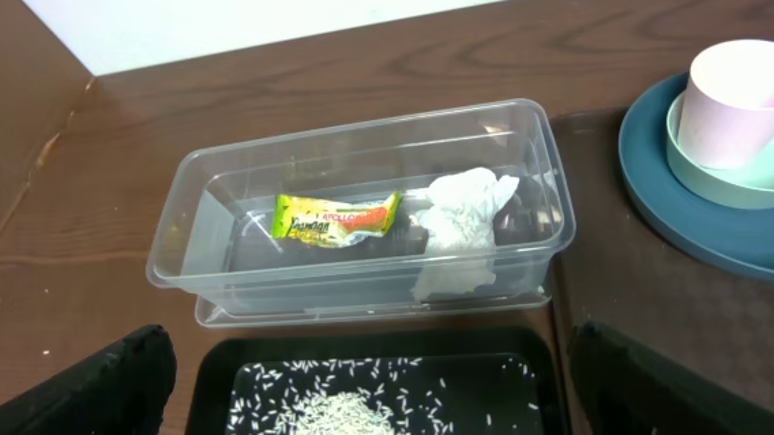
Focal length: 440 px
direction to move the cup to reach the rice-strewn black tray at 496,396, left or right: left
The rice-strewn black tray at 496,396 is the target; the vertical direction the cup needs to travel in the image is down.
The gripper is, relative to the yellow-green-orange snack wrapper in this image, on the right.
The side of the image the white tissue must move toward to reach the cup is the right.
Sliding the cup over to the yellow-green-orange snack wrapper would move it in the image in this vertical direction: down.
